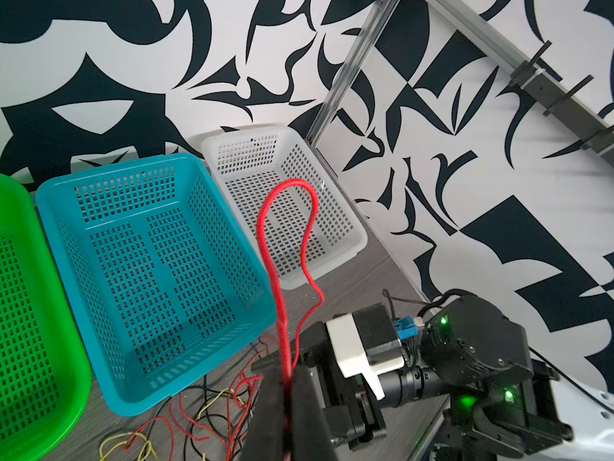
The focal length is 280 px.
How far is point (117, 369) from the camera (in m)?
0.381
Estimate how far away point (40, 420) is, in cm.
36.9
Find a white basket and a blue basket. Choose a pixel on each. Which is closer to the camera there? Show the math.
White basket: at (253, 157), depth ~ 71.5 cm
Blue basket: at (165, 280), depth ~ 52.1 cm
Compare the depths: 52.1 < 71.5
Closer to the camera: blue basket
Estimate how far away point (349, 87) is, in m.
0.802
